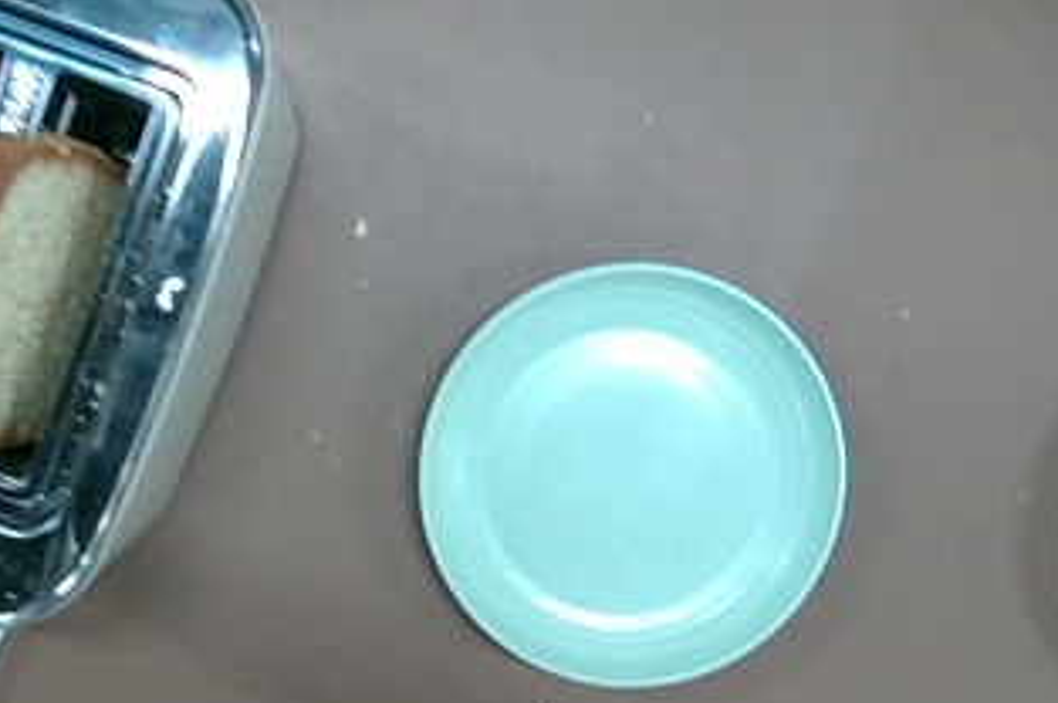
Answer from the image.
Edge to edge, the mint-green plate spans 199 millimetres.
